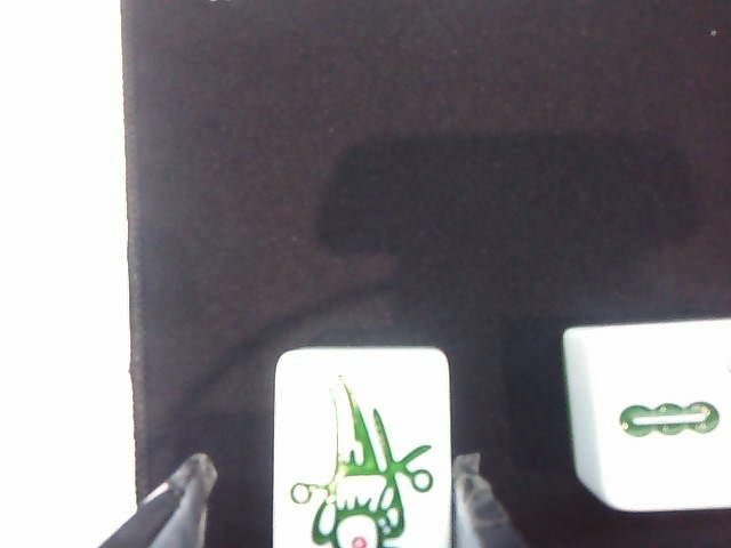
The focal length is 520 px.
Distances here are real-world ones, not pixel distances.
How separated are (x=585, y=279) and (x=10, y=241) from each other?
0.140m

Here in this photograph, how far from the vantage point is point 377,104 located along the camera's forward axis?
125 mm

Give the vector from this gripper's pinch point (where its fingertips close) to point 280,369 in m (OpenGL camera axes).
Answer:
(-0.009, 0.020, -0.005)

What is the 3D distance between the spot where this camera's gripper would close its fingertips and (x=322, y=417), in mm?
12

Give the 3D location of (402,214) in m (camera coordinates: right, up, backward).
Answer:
(0.006, 0.014, -0.122)

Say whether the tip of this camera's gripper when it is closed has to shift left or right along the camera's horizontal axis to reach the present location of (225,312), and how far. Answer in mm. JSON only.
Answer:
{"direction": "left", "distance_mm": 26}

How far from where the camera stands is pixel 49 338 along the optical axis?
0.418ft

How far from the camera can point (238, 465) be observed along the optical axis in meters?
0.119

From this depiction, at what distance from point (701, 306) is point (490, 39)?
3.07 inches

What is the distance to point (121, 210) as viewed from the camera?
0.422ft

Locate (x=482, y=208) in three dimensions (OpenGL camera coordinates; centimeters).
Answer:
(2.5, 1.6, -12.1)

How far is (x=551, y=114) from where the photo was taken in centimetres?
12.1

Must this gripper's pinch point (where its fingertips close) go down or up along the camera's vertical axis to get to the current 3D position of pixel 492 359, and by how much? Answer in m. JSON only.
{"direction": "up", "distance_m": 0.019}

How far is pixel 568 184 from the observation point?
0.393ft

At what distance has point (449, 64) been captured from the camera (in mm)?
124

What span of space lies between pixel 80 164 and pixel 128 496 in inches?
3.22

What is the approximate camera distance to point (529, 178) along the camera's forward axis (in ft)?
0.395

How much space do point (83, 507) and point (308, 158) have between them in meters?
0.099

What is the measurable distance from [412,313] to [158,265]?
2.45 inches

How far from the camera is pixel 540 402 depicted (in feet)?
0.379

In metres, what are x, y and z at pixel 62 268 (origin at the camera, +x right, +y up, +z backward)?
(-0.077, 0.002, -0.129)

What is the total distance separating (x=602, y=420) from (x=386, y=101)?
84 mm
